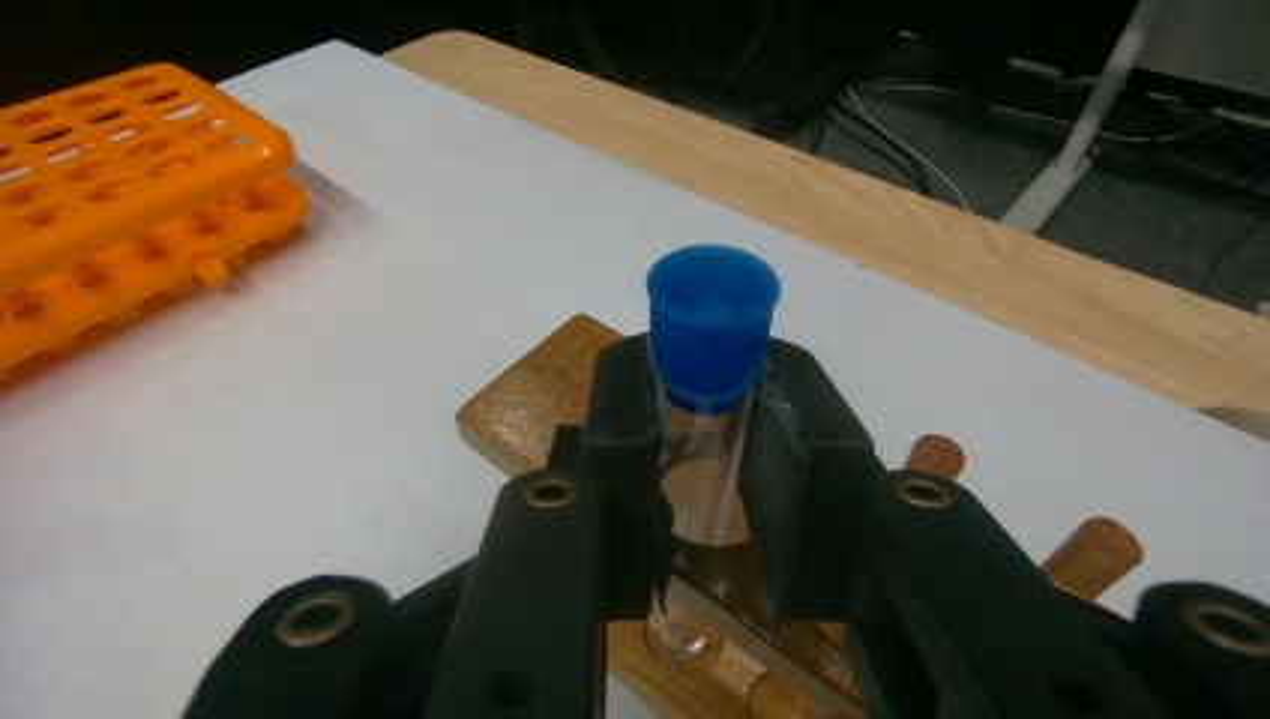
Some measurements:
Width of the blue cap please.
1.2 centimeters
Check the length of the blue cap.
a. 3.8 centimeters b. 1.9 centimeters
b.
